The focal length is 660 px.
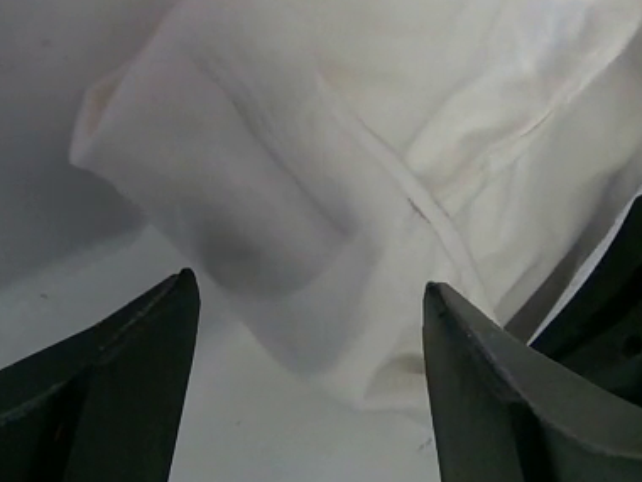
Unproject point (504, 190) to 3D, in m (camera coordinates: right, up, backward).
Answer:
(0.069, 0.019, -0.246)

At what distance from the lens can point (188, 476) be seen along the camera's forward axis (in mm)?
220

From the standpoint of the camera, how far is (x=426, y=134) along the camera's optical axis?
0.654ft

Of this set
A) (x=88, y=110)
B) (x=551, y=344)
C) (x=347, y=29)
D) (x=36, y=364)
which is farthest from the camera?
(x=551, y=344)

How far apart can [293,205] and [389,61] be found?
0.163 feet

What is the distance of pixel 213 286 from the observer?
0.614 feet

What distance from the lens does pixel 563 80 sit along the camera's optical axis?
224 millimetres

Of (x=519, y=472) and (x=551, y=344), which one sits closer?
(x=519, y=472)

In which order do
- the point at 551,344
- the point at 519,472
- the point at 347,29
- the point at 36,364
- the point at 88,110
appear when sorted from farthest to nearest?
1. the point at 551,344
2. the point at 347,29
3. the point at 88,110
4. the point at 36,364
5. the point at 519,472

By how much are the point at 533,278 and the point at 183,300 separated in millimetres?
201

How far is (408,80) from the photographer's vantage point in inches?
7.35

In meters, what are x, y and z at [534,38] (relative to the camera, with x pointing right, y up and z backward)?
(0.069, 0.065, -0.209)

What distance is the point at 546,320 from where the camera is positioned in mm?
325

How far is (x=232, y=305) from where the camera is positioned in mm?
187

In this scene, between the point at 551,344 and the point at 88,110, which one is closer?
the point at 88,110

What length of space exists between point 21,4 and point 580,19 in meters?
0.174

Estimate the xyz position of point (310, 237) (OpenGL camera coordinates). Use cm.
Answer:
(-0.3, 0.1, -17.1)

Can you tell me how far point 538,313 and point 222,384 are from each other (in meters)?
0.175

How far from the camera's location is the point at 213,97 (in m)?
0.149

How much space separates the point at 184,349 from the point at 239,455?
0.105 m

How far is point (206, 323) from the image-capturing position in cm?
19.4

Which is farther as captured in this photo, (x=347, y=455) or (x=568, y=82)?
(x=347, y=455)

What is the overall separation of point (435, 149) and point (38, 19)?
119 millimetres
